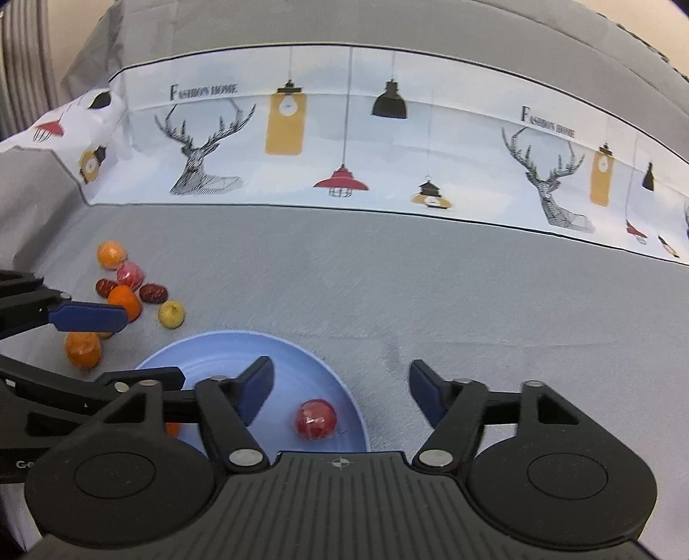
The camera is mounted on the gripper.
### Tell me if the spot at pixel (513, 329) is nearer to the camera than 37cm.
yes

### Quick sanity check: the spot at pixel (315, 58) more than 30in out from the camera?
no

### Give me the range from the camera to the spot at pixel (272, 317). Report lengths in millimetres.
298mm

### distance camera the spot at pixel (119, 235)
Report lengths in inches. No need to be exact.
15in

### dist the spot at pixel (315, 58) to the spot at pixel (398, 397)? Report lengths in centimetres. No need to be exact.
50cm

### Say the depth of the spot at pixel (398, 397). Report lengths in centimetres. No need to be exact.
25cm

